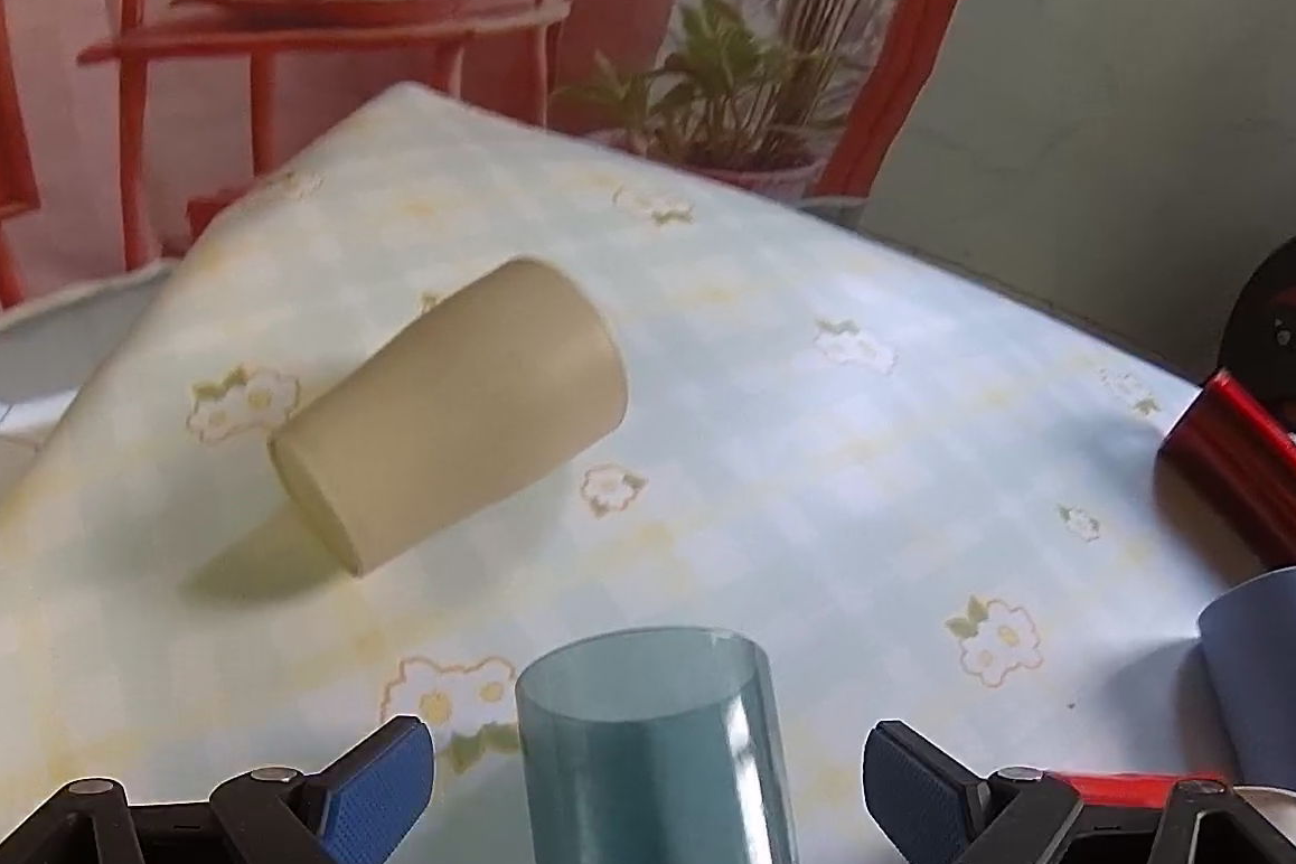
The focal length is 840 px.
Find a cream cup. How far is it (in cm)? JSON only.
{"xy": [448, 413], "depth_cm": 23.2}
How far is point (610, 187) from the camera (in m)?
0.422
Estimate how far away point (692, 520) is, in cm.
30.0
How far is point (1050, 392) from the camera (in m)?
0.411
